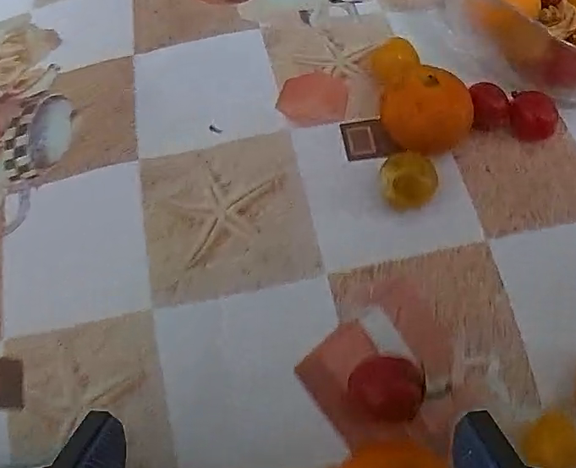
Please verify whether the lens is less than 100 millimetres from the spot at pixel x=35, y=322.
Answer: Nope
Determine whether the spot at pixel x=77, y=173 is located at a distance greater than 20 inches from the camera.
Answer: Nope
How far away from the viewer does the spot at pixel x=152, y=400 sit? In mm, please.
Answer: The camera is 165 millimetres from the spot at pixel x=152, y=400.
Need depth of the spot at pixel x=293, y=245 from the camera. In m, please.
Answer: Maybe 0.190 metres.
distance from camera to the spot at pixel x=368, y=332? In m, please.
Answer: Maybe 0.175 metres.
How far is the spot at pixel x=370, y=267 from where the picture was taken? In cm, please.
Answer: 18.6 centimetres or so.
